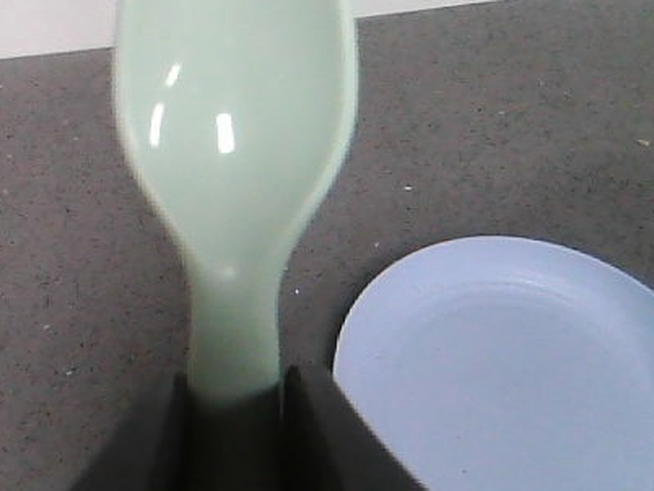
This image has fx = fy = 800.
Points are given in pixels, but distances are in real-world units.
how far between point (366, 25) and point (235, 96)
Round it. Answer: 60 cm
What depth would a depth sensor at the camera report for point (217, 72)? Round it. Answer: 13 cm
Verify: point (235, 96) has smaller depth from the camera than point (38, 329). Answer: Yes
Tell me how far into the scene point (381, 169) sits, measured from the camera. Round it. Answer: 60 cm
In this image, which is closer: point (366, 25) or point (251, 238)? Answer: Point (251, 238)
